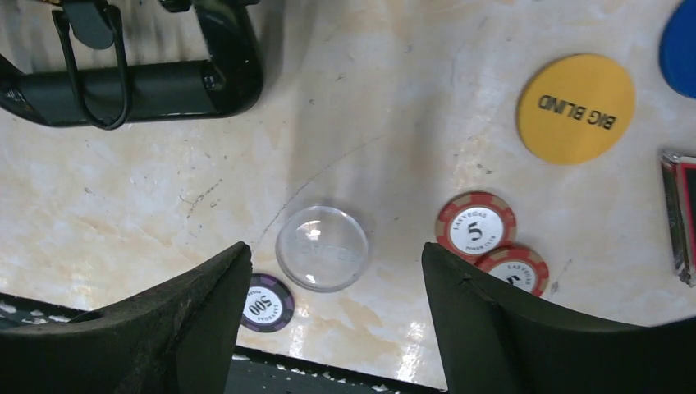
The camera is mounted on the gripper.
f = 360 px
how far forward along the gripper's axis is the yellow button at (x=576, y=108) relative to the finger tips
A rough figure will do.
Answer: ~5 centimeters
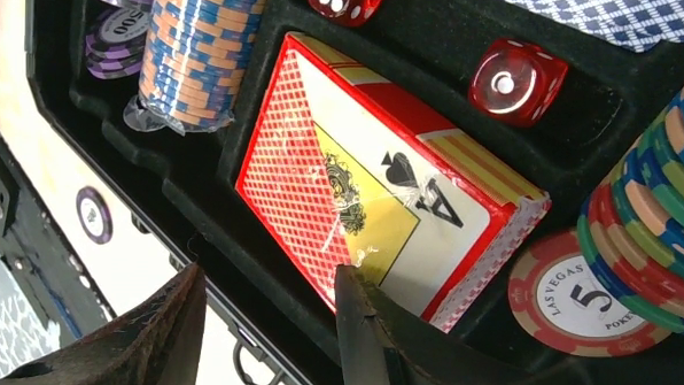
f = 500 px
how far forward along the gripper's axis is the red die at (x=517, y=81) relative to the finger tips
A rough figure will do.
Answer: ~2 centimeters
